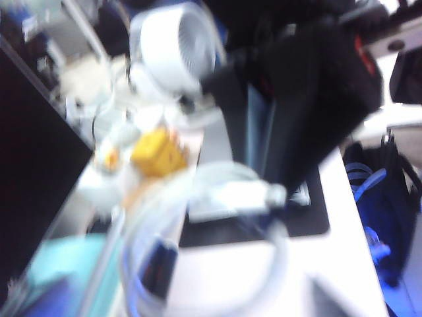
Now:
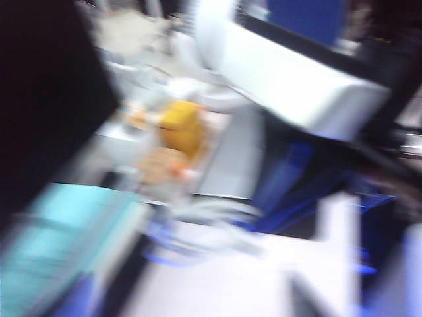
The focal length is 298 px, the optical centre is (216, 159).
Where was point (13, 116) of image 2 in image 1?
out of view
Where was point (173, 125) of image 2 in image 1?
[147, 157]
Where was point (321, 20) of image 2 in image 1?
hidden
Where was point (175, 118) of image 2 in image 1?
[148, 149]
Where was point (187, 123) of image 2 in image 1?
[162, 151]
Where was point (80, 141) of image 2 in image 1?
[52, 199]
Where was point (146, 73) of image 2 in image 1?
[110, 113]
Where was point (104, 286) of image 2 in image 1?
out of view
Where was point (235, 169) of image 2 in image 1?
hidden
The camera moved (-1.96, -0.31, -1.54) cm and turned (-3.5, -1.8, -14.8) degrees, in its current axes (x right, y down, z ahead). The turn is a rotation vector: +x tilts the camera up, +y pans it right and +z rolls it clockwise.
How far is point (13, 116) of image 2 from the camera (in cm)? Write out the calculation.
Match in image 1: out of view, so can't triangulate
Depth ≈ 37.2 cm
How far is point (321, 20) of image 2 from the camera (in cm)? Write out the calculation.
Match in image 1: hidden, so can't triangulate
Depth ≈ 170.2 cm
